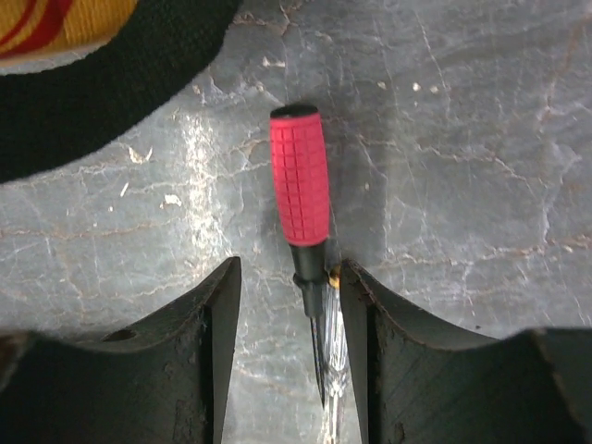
<question>How far does the hand need to go straight ahead to be even with the red screwdriver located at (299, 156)? Roughly is fine.</question>
<answer>The fingertips would come level with the red screwdriver after a forward move of 1 inch.</answer>
